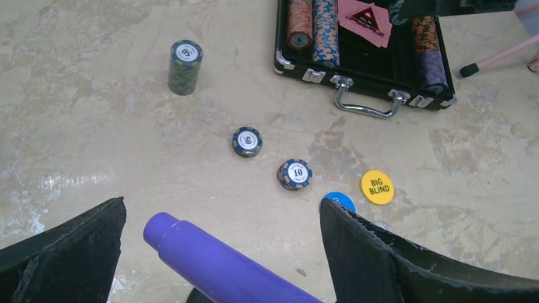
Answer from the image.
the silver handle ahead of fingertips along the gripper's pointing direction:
31.5 cm
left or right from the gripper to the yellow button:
right
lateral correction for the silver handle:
right
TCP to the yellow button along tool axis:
19.8 cm
